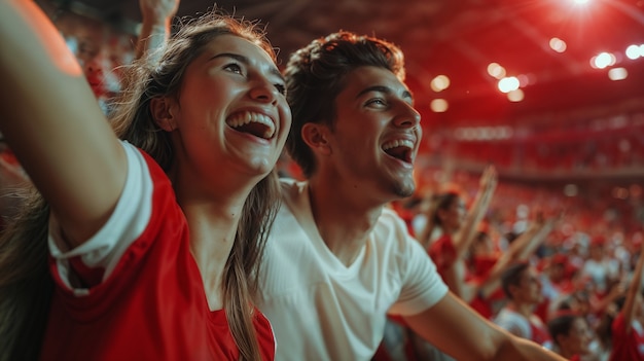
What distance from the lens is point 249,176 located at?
1196 mm

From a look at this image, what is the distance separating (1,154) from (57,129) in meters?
1.14

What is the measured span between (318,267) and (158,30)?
942 millimetres

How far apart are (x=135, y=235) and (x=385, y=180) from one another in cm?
104

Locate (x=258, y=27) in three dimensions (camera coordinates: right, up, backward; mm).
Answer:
(-224, 544, -1775)

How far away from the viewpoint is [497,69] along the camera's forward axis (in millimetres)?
13680

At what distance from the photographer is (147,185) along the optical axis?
90cm

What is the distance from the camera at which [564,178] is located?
22.6 meters

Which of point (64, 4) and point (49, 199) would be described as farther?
point (64, 4)

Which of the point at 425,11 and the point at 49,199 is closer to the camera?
the point at 49,199

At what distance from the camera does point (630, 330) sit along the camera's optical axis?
3.07 m

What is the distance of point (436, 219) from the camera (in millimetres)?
3953

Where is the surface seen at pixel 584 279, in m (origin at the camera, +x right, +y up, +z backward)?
(3.54, -1.33, -6.74)

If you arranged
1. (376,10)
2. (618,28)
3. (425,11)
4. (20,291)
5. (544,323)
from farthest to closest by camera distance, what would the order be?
(425,11) > (376,10) > (544,323) > (618,28) > (20,291)

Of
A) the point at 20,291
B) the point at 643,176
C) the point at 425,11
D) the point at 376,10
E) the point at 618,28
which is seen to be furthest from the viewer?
the point at 643,176

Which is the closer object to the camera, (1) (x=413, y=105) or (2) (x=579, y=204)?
(1) (x=413, y=105)

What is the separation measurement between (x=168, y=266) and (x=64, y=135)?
0.32 m

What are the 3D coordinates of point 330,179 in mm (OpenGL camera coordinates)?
(33, 4, -1914)

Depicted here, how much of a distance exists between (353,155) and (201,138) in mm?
752

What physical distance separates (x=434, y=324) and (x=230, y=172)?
1.21 meters

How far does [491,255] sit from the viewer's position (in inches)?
201

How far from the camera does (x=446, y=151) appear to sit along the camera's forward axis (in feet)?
68.2

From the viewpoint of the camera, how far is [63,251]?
2.88 ft
